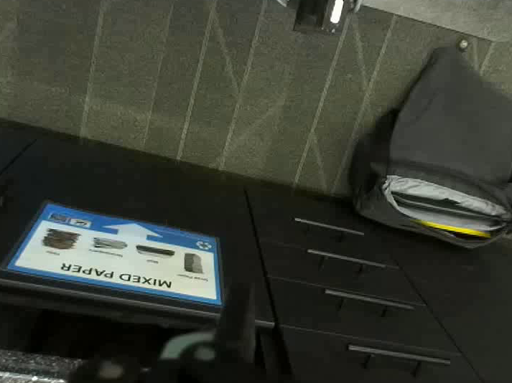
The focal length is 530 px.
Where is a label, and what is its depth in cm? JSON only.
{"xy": [105, 251], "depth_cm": 77.5}
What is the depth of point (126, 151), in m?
1.214
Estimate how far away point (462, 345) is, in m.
0.846
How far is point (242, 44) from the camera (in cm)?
120.8
